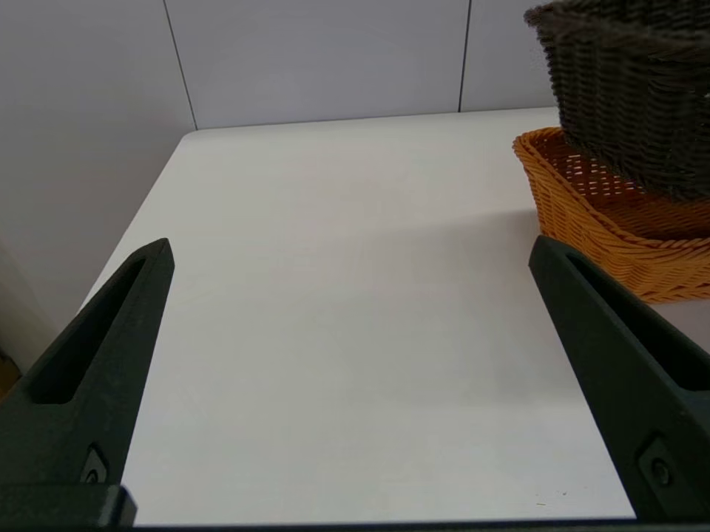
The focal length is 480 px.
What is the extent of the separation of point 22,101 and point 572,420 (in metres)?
0.80

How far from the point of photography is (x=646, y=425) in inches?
3.21

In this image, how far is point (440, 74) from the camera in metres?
0.67

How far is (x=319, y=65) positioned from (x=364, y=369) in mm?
459

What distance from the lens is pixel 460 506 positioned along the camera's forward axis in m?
0.28

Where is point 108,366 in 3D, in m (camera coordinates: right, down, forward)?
(-0.043, 0.017, 0.079)

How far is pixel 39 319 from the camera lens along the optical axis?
1000 mm

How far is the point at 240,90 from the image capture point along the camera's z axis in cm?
66.5

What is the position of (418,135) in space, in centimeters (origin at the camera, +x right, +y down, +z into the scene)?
(8.5, -17.6, 65.3)

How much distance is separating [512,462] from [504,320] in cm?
12.3

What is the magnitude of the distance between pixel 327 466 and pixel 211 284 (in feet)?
0.69

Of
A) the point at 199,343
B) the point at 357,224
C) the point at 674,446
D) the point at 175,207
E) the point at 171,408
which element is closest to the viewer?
the point at 674,446

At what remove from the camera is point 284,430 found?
318mm

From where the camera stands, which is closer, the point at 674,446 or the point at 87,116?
the point at 674,446

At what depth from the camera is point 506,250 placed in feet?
1.51

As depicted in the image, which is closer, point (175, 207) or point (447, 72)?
point (175, 207)

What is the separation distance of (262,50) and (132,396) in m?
0.63

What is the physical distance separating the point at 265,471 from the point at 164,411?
8.9 cm

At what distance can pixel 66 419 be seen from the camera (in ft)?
0.22

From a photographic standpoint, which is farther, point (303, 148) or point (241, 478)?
point (303, 148)

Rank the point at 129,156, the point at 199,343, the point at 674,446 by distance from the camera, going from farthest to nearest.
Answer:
the point at 129,156 > the point at 199,343 > the point at 674,446

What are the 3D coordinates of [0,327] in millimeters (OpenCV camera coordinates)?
(-803, 140, 1020)

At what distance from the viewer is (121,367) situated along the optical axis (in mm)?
85
